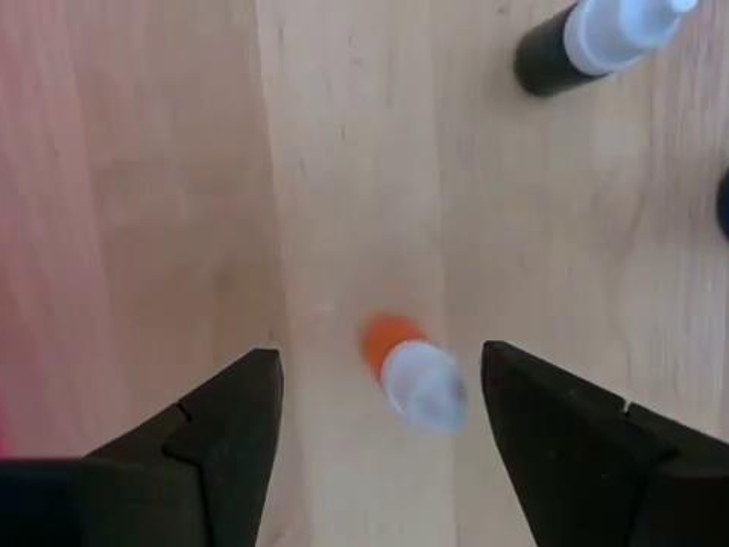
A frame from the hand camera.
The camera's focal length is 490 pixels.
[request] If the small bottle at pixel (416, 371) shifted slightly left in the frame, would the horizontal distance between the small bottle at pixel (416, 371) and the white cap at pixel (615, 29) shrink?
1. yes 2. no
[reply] 2
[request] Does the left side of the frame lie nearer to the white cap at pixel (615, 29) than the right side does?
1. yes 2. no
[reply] 2
